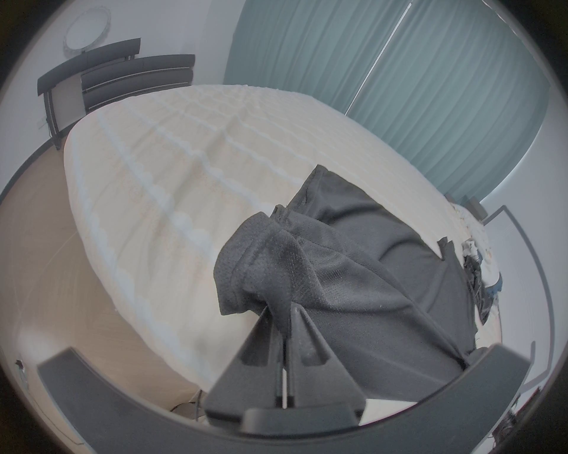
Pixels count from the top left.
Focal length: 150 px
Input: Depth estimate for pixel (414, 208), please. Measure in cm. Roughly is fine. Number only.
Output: 36
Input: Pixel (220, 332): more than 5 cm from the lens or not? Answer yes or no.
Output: Yes
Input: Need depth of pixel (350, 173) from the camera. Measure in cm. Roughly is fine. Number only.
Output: 31
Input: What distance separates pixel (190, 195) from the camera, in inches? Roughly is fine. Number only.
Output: 6
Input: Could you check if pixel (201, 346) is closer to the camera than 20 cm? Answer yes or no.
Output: Yes
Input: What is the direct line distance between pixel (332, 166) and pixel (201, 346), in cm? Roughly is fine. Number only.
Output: 34
